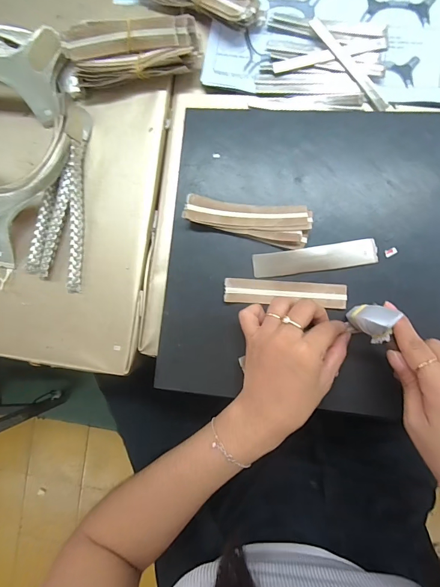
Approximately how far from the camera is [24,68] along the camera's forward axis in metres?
0.36

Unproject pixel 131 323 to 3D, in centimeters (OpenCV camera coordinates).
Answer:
(-10.0, 3.4, 38.4)

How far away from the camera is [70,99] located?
1.287 feet

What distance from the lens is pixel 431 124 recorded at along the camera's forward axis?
337 millimetres

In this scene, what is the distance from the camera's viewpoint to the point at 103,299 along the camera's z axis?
0.39m

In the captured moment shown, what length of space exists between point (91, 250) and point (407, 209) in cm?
34.0

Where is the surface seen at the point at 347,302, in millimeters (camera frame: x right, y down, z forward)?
(126, 9, 336)

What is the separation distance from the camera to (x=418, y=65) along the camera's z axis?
0.36m

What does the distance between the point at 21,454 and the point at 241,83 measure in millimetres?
1322

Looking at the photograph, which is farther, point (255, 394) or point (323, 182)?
point (323, 182)

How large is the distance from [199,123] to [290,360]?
0.27m

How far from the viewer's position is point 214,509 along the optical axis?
37.6cm

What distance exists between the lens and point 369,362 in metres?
0.33

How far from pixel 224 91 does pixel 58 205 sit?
9.03 inches

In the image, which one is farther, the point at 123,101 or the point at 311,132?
the point at 123,101

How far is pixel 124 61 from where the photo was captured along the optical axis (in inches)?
14.52

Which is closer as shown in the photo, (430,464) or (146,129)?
(430,464)

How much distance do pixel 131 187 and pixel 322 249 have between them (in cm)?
22.5

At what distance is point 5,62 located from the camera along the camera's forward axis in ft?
1.15

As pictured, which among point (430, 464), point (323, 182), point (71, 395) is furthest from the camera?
point (71, 395)

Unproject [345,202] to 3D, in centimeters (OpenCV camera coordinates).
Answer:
(12.7, -9.2, 34.2)

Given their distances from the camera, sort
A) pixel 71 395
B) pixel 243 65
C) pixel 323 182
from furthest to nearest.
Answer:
pixel 71 395 > pixel 243 65 > pixel 323 182

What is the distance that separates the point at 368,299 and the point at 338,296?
0.103ft
